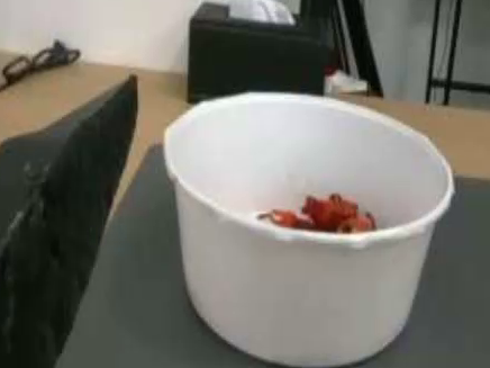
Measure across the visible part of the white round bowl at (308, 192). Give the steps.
Physical size ~ 21.9 cm
Edge pixels: (308, 97), (308, 367)
Size in the image = 367 - 97 = 270 px
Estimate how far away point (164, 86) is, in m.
0.841
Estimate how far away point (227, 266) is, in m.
0.364
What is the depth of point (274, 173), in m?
0.536
